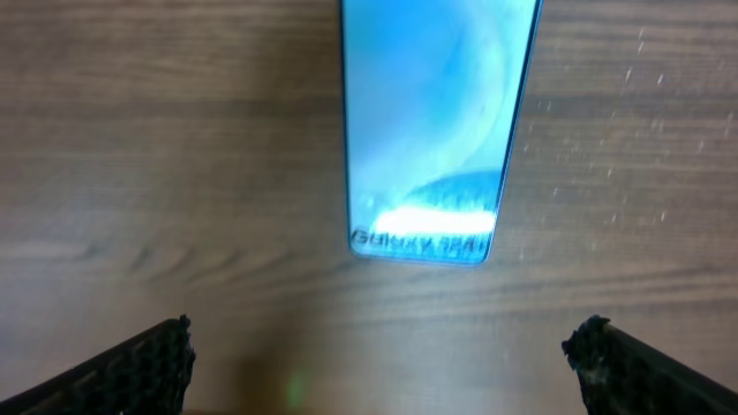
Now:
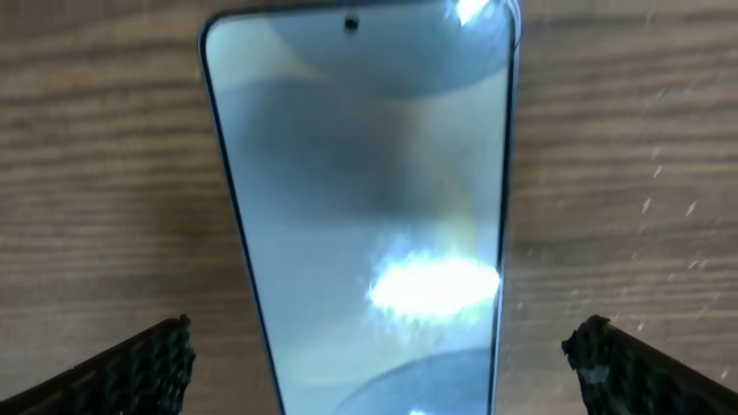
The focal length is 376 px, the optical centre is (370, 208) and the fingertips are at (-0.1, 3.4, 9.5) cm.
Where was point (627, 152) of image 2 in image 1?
[620, 31]
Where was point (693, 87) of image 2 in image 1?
out of view
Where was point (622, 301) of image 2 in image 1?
[599, 151]
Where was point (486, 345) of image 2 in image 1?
[498, 169]
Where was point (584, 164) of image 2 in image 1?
[588, 36]
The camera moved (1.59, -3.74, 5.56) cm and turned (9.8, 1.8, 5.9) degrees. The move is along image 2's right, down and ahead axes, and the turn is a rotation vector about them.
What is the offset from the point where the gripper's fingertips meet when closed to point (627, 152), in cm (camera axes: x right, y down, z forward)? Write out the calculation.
Match in image 1: (620, 31)
Lens distortion: small
Without the rotation = (620, 31) rotated by (-9.8, -1.8, -5.9) degrees = (573, 85)
Shift in y = 85 − 152 = -67 px
Pixels from centre = 85 − 208 = -123 px
Depth = (focal length × move down − pixels from centre × move ahead) ÷ shift = (376 × (-3.74) − (-123) × 5.56) ÷ (-67) = (-1406.24 − (-683.88)) ÷ (-67) = -722.36 ÷ (-67) = 10.8 cm
Right of the camera = (x − centre x) × depth ÷ focal length = (627 − 370) × 10.8 ÷ 376 = 7.4 cm
Down from the camera = (y − centre y) × depth ÷ focal length = (152 − 208) × 10.8 ÷ 376 = -1.6 cm
Offset = (right, down, depth) − fingertips = (7.4, -1.6, 10.8) − (-0.1, 3.4, 9.5) = (7.5, -5.0, 1.3) cm
Between the fingers? no
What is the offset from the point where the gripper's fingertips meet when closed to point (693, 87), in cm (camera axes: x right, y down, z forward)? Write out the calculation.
Match in image 1: out of view, so can't triangulate
Estimated depth ≈ 9.5 cm
Right of the camera = (x − centre x) × depth ÷ focal length = (693 − 370) × 9.5 ÷ 376 = 8.2 cm
Down from the camera = (y − centre y) × depth ÷ focal length = (87 − 208) × 9.5 ÷ 376 = -3.1 cm
Offset = (right, down, depth) − fingertips = (8.2, -3.1, 9.5) − (-0.1, 3.4, 9.5) = (8.3, -6.5, 0.0) cm
Between the fingers? no
